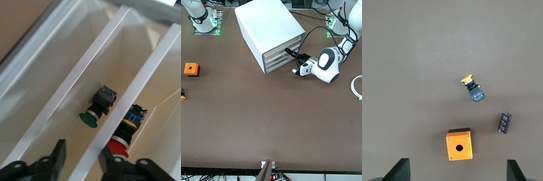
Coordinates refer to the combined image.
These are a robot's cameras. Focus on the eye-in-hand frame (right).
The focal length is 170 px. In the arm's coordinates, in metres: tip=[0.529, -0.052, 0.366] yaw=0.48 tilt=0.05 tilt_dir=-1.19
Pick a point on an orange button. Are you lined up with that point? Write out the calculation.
Orange button: pixel (472, 87)
Going straight down, the gripper lands at: (466, 102)
Gap right in the image ~ 0.018 m
Gap up in the image ~ 0.050 m
Image right, in the arm's axes = (cos(yaw), sin(yaw)) = (cos(0.48), sin(0.48)) = (0.887, 0.462)
Image up, in the arm's axes = (-sin(yaw), cos(yaw)) = (-0.462, 0.887)
Move = gap right * image right + gap up * image up = 0.018 * (0.887, 0.462) + 0.050 * (-0.462, 0.887) = (-0.007, 0.053) m
New position = tip + move = (0.529, -0.052) + (-0.007, 0.053) = (0.522, 0.001) m
Distance to move = sqrt((-0.007)**2 + 0.053**2) = 0.053 m
Lined up (within 0.02 m)? 0.053 >= 0.02, so no
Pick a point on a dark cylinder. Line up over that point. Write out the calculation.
Dark cylinder: pixel (505, 123)
Going straight down, the gripper lands at: (466, 102)
Gap right in the image ~ 0.119 m
Gap up in the image ~ -0.062 m
Image right, in the arm's axes = (cos(yaw), sin(yaw)) = (cos(0.48), sin(0.48)) = (0.887, 0.462)
Image up, in the arm's axes = (-sin(yaw), cos(yaw)) = (-0.462, 0.887)
Move = gap right * image right + gap up * image up = 0.119 * (0.887, 0.462) + (-0.062) * (-0.462, 0.887) = (0.134, 0.000) m
New position = tip + move = (0.529, -0.052) + (0.134, 0.000) = (0.663, -0.052) m
Distance to move = sqrt(0.134**2 + 0.000**2) = 0.134 m
Lined up before the move (within 0.02 m)? 0.134 >= 0.02, so no
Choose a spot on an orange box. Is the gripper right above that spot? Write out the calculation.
Orange box: pixel (459, 144)
Going straight down, the gripper lands at: (466, 102)
Gap right in the image ~ -0.022 m
Gap up in the image ~ -0.114 m
Image right, in the arm's axes = (cos(yaw), sin(yaw)) = (cos(0.48), sin(0.48)) = (0.887, 0.462)
Image up, in the arm's axes = (-sin(yaw), cos(yaw)) = (-0.462, 0.887)
Move = gap right * image right + gap up * image up = -0.022 * (0.887, 0.462) + (-0.114) * (-0.462, 0.887) = (0.033, -0.111) m
New position = tip + move = (0.529, -0.052) + (0.033, -0.111) = (0.562, -0.163) m
Distance to move = sqrt(0.033**2 + (-0.111)**2) = 0.116 m
Lined up (within 0.02 m)? 0.116 >= 0.02, so no
